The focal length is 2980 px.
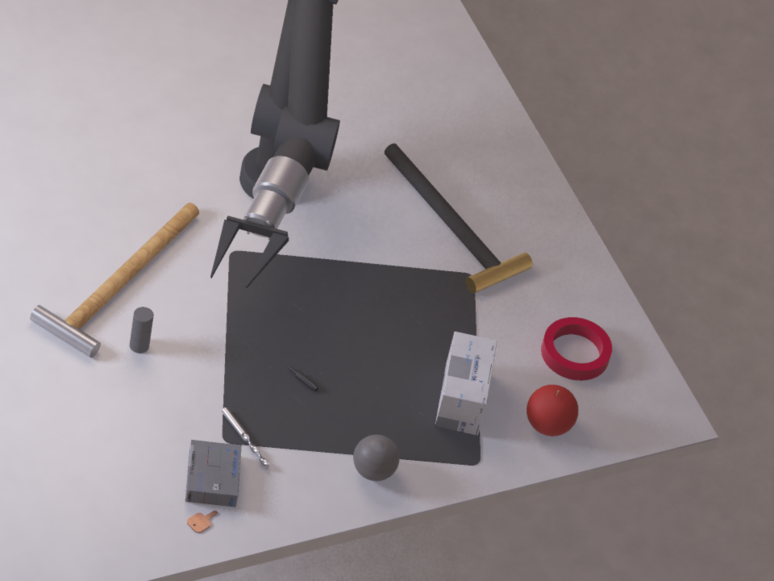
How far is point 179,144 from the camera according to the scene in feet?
15.328

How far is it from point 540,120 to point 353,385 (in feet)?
5.932

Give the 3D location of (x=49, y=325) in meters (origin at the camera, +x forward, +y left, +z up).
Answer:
(4.364, 0.494, -0.051)

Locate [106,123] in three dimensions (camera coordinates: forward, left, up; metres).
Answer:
(4.678, 0.440, 0.261)

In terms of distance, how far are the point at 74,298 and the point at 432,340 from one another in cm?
53.9

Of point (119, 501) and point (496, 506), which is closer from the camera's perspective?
point (119, 501)

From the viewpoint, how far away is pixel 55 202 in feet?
14.937

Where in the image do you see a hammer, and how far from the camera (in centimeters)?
[110,286], 442.5 centimeters

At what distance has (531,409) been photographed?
4363 mm

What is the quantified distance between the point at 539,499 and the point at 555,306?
3.137ft

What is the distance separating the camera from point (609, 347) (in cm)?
449.8

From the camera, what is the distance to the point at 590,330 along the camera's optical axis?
14.825 feet

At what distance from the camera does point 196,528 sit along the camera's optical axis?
164.77 inches

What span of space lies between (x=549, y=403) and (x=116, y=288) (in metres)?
0.666

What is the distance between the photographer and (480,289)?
4547 millimetres

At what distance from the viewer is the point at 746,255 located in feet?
19.496

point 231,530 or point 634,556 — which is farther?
point 634,556

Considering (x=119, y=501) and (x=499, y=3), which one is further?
(x=499, y=3)
